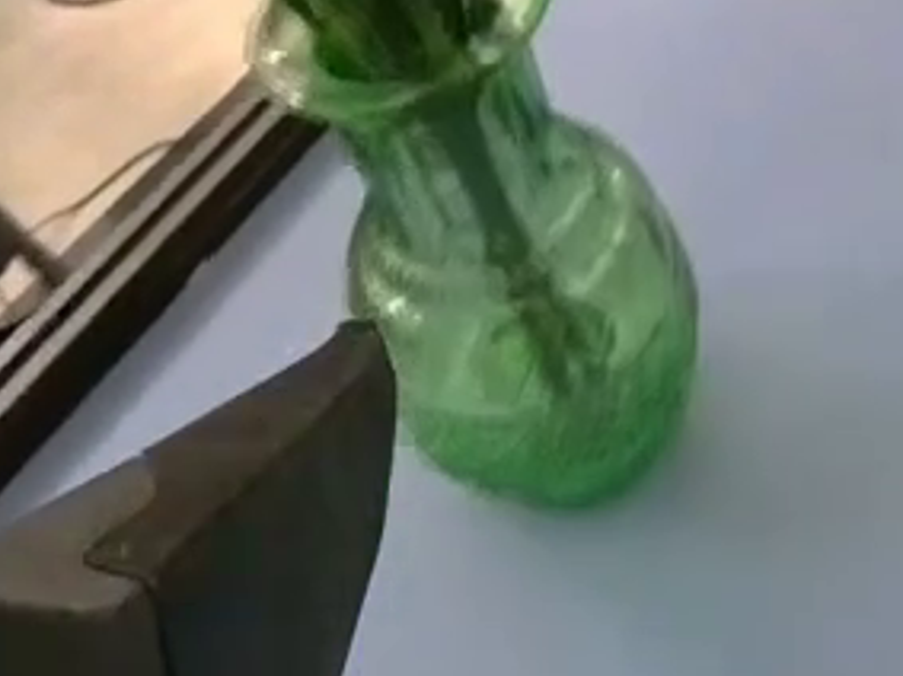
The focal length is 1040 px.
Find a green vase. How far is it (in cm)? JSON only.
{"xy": [521, 285], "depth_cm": 18.8}
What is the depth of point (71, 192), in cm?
168.6
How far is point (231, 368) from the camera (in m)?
0.295
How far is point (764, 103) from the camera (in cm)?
31.6
